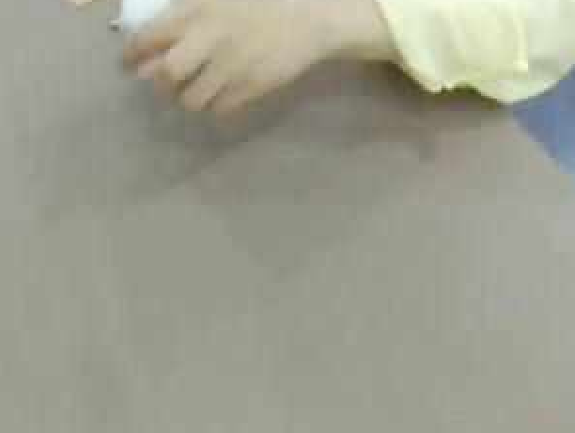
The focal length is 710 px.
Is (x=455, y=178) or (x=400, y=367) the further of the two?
(x=455, y=178)

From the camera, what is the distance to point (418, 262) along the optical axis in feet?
1.705

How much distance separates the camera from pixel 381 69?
591 millimetres

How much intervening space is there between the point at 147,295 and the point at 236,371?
81mm

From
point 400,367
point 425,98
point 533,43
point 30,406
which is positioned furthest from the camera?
point 425,98

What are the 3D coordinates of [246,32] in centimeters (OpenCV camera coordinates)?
(-2.4, -12.1, 45.5)

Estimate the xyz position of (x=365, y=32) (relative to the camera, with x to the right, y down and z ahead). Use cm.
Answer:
(5.7, -13.1, 49.1)

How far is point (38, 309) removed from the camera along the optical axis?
46.0 cm

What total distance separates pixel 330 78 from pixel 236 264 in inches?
7.22

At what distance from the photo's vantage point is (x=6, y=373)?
0.437m

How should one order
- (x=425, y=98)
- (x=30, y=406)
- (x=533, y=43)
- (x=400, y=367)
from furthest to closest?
(x=425, y=98)
(x=533, y=43)
(x=400, y=367)
(x=30, y=406)

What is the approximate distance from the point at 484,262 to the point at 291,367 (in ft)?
0.569

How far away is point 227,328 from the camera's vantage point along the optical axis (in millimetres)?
475

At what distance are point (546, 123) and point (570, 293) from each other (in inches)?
54.41

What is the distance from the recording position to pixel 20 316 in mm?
455

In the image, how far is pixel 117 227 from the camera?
494 millimetres

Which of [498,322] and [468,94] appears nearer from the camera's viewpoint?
[498,322]

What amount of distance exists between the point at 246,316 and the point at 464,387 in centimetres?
16.4

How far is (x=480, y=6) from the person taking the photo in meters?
0.507

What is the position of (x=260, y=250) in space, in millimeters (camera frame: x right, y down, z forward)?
(-19, 24, 504)

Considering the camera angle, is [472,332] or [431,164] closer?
[472,332]

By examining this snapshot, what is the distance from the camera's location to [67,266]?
47.6 cm

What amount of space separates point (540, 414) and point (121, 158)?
14.30 inches
